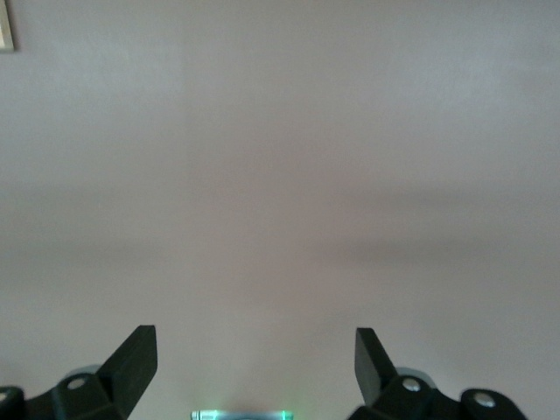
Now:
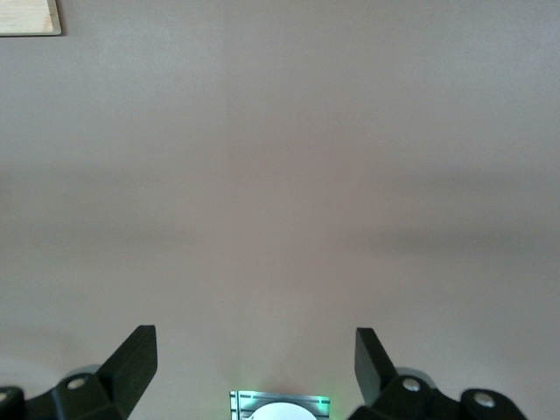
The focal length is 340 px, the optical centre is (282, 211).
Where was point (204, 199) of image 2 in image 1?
[163, 217]
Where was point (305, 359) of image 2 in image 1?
[268, 374]
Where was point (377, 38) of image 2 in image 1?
[328, 65]
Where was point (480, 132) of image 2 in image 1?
[424, 152]
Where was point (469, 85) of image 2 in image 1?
[412, 109]
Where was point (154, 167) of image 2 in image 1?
[112, 185]
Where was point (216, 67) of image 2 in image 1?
[175, 88]
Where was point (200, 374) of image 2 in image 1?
[160, 397]
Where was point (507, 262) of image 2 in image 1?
[453, 271]
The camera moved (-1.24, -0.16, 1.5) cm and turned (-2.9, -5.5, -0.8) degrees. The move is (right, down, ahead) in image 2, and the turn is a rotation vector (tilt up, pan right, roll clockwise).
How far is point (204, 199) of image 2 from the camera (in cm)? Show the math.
In image 1: (163, 217)
Lens distortion: small
Without the rotation = (163, 217) rotated by (2.9, 5.5, 0.8) degrees = (199, 198)
Parallax in x = 199 - 204 = -5 px, too small to triangulate
Estimated depth ≈ 53.7 cm
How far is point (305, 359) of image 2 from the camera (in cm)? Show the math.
In image 1: (268, 374)
Lens distortion: small
Without the rotation = (268, 374) rotated by (2.9, 5.5, 0.8) degrees = (299, 353)
Parallax in x = 299 - 305 = -6 px, too small to triangulate
Estimated depth ≈ 62.8 cm
